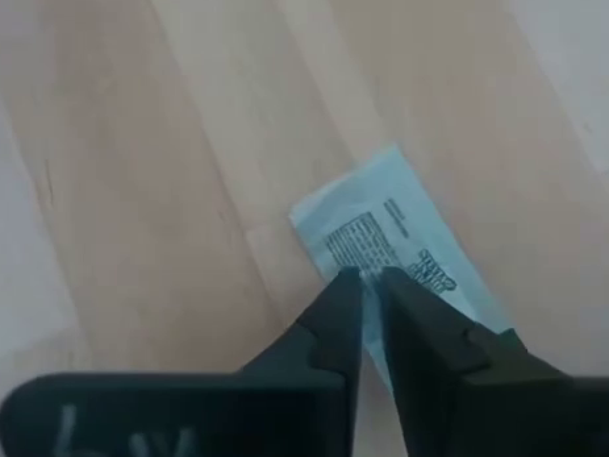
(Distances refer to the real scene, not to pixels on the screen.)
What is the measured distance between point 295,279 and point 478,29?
0.279ft

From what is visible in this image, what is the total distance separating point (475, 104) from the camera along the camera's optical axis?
112 millimetres

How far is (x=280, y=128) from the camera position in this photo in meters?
0.113

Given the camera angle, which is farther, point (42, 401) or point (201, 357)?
point (201, 357)

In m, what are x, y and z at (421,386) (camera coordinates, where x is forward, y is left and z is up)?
(0.073, -0.020, -0.027)

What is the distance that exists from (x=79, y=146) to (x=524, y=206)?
0.119 metres

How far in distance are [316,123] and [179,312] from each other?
6.1 cm

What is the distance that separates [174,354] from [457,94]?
0.330 feet

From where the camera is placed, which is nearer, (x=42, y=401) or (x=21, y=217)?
(x=42, y=401)

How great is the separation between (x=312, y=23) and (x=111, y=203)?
0.073 metres

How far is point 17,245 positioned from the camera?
0.371 feet

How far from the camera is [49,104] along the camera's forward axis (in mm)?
117

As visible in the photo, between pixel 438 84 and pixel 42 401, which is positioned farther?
pixel 438 84

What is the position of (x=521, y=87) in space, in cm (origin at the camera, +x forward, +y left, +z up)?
(11.2, -5.9, 3.8)

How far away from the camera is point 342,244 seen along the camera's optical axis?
0.354 feet

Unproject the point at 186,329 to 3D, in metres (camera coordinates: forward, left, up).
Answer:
(0.108, 0.030, -0.026)

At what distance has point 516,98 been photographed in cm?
11.1

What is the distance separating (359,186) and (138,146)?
60 mm

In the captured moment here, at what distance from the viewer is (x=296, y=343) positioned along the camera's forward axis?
0.066 m

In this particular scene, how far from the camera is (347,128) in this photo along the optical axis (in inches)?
4.42

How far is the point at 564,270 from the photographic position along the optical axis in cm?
10.5
